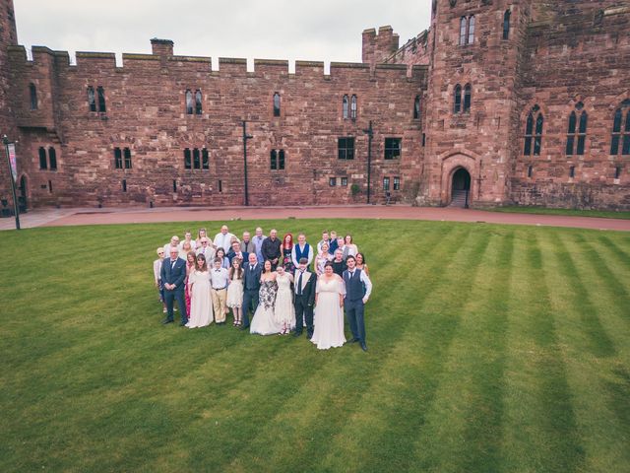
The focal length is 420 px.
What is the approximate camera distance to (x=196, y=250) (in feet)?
36.5

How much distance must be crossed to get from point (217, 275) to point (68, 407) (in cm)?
406

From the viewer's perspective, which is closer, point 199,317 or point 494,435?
point 494,435

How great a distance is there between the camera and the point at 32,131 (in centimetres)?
2858

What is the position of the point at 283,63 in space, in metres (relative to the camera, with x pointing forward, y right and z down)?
(30.72, -2.26, -12.57)

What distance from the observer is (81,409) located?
666cm

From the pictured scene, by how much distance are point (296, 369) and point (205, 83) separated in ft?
88.4

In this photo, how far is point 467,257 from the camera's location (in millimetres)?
15703

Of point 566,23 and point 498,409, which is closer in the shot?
point 498,409

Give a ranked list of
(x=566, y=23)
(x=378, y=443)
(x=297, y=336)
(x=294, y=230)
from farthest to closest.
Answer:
(x=566, y=23), (x=294, y=230), (x=297, y=336), (x=378, y=443)

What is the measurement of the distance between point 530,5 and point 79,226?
30863 mm

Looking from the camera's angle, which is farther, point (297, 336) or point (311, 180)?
point (311, 180)

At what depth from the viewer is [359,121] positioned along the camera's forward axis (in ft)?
105

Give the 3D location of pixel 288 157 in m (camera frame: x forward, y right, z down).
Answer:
(31.83, -1.97, -5.98)

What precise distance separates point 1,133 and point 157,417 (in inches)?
1063

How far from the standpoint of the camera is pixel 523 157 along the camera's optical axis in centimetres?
2922

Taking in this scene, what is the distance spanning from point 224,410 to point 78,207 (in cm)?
2870

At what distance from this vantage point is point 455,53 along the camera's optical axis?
91.4 ft

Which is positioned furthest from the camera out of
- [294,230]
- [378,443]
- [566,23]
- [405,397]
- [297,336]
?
[566,23]

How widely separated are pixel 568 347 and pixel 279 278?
6.23 m

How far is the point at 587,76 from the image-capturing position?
26828mm

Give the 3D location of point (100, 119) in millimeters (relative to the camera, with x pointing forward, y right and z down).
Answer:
(29484, -14955, -8148)

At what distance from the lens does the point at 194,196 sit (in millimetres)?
31422
